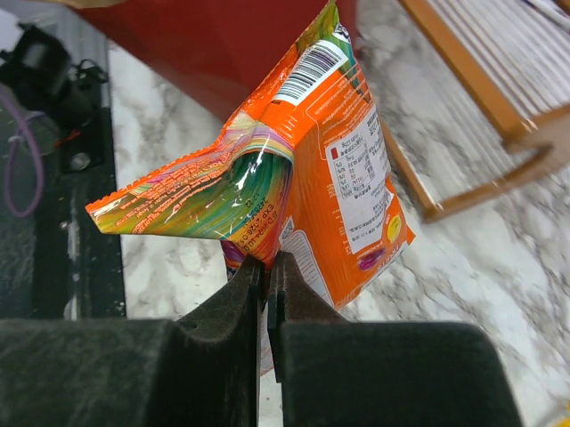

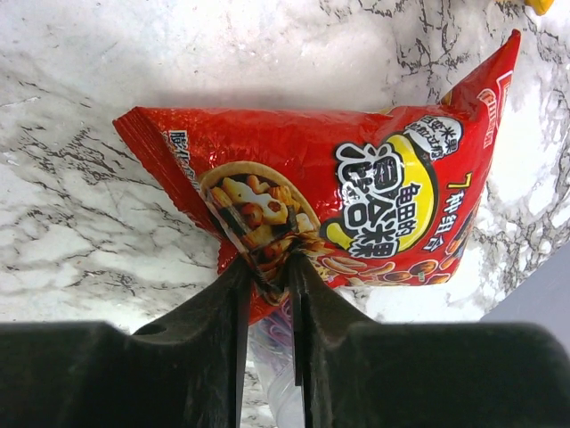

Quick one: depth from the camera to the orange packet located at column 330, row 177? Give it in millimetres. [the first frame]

140

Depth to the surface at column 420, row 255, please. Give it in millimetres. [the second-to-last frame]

414

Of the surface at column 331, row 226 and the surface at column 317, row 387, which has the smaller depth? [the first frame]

surface at column 317, row 387

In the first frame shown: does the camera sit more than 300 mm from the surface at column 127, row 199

no

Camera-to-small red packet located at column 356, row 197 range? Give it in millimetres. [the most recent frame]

114

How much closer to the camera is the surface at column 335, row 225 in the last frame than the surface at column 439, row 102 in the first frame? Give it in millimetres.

367

